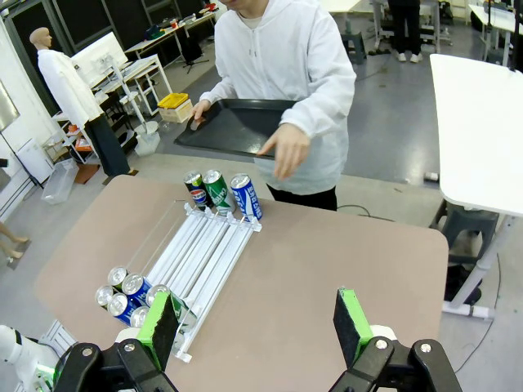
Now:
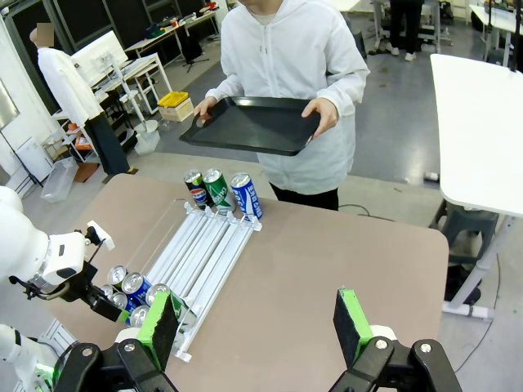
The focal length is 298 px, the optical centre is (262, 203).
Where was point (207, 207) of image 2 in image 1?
[207, 207]
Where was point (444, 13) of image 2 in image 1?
[444, 13]
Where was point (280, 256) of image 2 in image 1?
[280, 257]
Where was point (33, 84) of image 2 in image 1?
[33, 86]
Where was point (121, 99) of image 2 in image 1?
[121, 100]
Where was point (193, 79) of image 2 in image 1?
[193, 80]
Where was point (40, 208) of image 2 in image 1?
[41, 210]
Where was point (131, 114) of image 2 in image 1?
[132, 116]
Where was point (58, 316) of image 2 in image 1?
[58, 317]
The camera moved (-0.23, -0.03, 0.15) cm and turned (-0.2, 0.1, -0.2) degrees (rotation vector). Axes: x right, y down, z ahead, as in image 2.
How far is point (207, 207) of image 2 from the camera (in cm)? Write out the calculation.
In image 1: (207, 207)
Lens distortion: small
With the camera's turn undone = (207, 207) rotated by (0.2, -0.1, 0.2) degrees = (206, 206)
Shift in x = 206 - 207 = -1 px, too small to triangulate
Depth ~ 80.8 cm
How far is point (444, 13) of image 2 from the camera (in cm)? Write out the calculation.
In image 1: (444, 13)
Lens distortion: too large to triangulate
Depth ~ 392.8 cm
